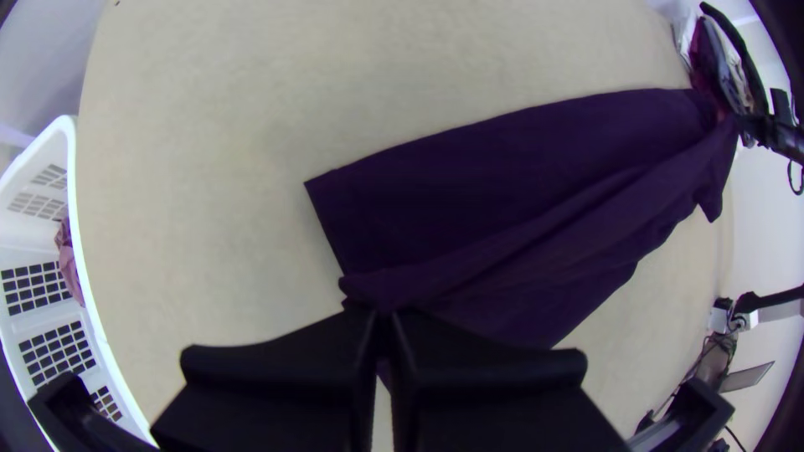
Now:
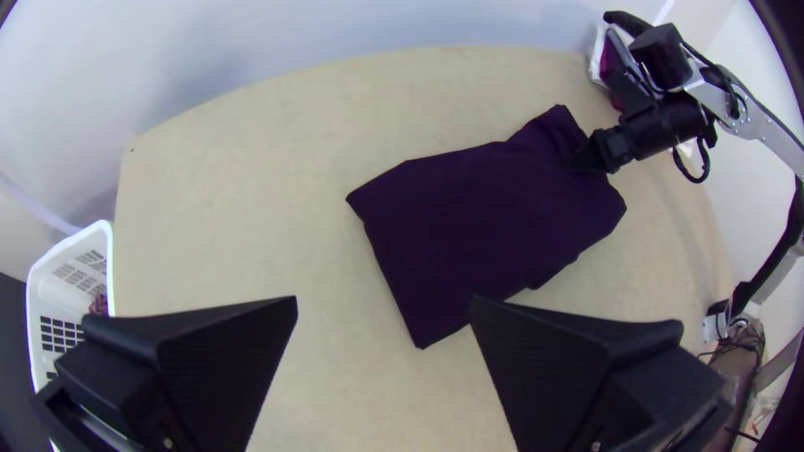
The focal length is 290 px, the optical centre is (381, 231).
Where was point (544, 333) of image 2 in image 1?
on the gripper
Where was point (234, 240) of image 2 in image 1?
[322, 129]
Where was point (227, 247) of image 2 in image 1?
[306, 141]
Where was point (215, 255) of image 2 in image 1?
[280, 156]
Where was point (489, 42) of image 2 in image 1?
out of view
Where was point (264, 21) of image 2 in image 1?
out of view
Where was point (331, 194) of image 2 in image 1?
[487, 82]
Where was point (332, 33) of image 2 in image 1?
out of view
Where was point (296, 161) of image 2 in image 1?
[427, 18]
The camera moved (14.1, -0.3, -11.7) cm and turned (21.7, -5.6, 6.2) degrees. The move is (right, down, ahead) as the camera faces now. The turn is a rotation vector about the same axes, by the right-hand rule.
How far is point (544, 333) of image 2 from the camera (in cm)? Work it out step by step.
Match in image 1: it moves with the camera, so can't triangulate
Depth ~ 6.1 cm
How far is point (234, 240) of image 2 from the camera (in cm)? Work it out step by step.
Match in image 1: (322, 129)
Lens distortion: too large to triangulate
Depth ~ 29.2 cm
